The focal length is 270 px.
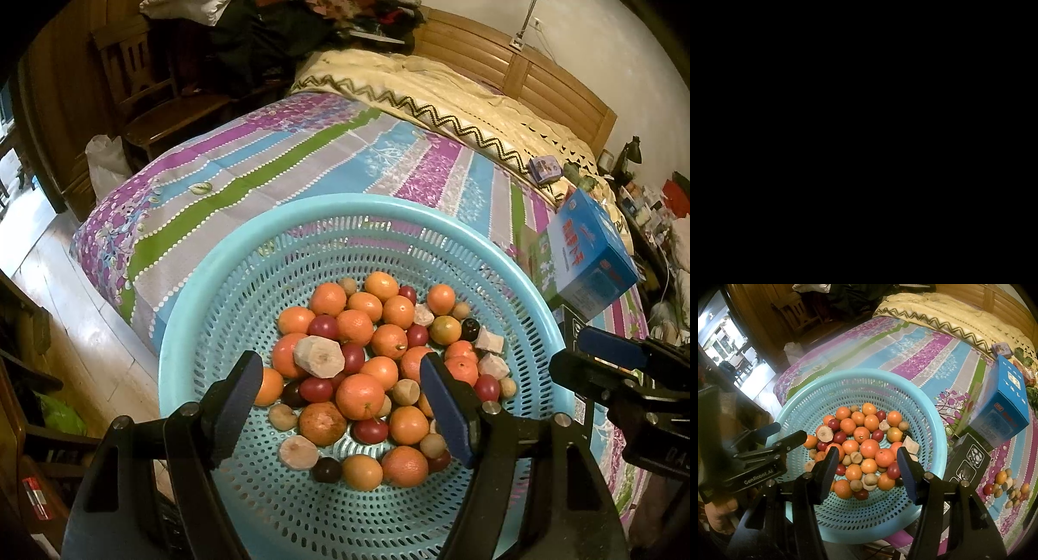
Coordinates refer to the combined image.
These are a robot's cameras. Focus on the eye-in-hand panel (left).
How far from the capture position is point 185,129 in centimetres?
70.1

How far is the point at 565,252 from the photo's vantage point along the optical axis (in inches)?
10.77

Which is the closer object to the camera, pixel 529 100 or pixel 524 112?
pixel 524 112

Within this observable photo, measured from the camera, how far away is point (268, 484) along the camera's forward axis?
153 mm

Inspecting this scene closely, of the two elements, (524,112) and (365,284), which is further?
(524,112)

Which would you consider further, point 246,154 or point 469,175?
point 469,175

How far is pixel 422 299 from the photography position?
12.58 inches

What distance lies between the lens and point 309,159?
454mm

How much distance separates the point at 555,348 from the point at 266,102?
4.293ft

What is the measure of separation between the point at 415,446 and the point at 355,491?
0.226 ft

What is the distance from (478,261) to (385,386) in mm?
171

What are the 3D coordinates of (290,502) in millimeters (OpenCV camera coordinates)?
(-41, 162, 148)

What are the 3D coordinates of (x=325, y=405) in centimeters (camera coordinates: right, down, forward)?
(-1.5, 10.1, 21.1)

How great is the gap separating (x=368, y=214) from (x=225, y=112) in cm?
95.4

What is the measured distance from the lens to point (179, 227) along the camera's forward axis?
0.314 m

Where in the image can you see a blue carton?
(587,254)

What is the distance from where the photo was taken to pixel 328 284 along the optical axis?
28.2 centimetres

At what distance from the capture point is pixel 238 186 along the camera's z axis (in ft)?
1.264

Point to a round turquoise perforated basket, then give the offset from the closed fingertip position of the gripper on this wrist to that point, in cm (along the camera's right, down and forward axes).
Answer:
(207,301), offset (-9.9, -2.4, 4.5)

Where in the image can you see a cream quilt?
(453, 100)
